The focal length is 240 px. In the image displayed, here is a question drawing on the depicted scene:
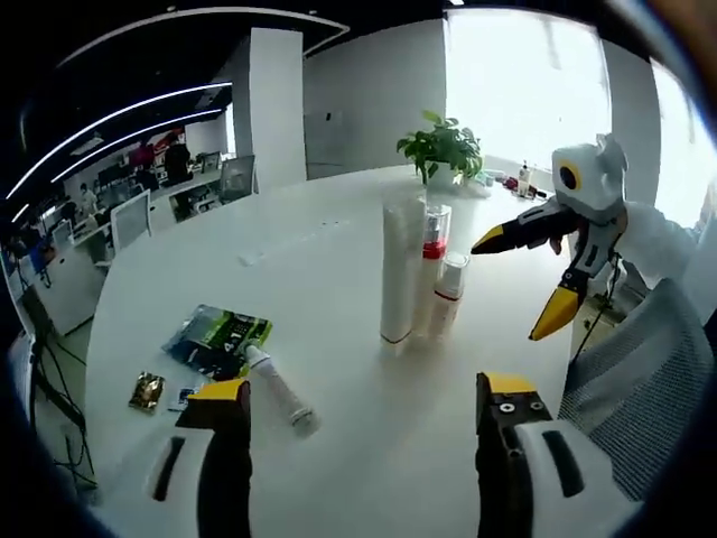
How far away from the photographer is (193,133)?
341.2 centimetres

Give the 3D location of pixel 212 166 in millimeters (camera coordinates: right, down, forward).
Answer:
(-2278, -1544, 2787)

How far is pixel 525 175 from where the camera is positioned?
1144 mm

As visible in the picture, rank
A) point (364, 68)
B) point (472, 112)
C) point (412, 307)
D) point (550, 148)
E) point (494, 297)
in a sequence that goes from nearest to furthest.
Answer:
point (412, 307) → point (494, 297) → point (550, 148) → point (472, 112) → point (364, 68)

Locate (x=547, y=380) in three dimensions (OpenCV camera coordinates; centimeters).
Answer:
(23.4, 14.2, 20.9)

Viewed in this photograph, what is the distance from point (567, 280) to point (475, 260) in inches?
12.69

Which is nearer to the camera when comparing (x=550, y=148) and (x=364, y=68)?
(x=550, y=148)

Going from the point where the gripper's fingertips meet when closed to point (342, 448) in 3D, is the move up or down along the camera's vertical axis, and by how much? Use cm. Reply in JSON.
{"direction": "down", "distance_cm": 11.8}

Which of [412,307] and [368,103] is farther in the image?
[368,103]

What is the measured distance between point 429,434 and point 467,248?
41.8 centimetres

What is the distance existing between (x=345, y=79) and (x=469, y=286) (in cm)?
342.9

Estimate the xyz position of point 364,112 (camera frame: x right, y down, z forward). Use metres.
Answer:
(0.012, -2.029, 2.594)

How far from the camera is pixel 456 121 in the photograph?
895 millimetres

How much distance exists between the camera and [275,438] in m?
0.177

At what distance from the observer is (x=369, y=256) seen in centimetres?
47.2

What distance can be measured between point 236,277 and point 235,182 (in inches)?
72.86

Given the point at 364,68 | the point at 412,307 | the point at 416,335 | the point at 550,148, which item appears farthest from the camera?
the point at 364,68

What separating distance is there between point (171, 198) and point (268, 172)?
1.227m

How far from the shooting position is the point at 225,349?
0.872 ft

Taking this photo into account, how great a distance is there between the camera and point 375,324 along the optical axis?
31.7cm

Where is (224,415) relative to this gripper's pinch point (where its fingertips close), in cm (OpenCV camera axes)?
(-5.0, 0.4, -5.9)

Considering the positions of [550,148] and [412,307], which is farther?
[550,148]

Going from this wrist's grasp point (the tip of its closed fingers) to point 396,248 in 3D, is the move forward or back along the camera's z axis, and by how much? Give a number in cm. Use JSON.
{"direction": "forward", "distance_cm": 6.1}

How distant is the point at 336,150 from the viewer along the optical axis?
3.164 m

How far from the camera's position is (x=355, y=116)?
2.700 metres

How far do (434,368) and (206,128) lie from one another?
226.18 inches

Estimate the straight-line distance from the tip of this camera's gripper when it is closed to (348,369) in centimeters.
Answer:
14.7
